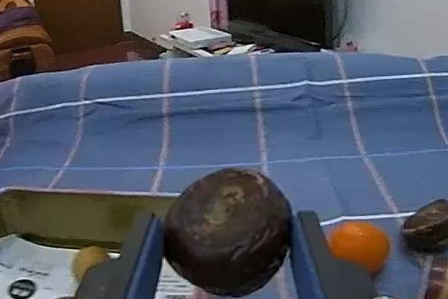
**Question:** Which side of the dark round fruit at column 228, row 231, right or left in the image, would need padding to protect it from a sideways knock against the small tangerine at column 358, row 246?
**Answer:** Right

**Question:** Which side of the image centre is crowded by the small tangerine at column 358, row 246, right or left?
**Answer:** Right

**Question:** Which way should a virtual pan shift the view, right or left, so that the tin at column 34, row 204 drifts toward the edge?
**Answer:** Right

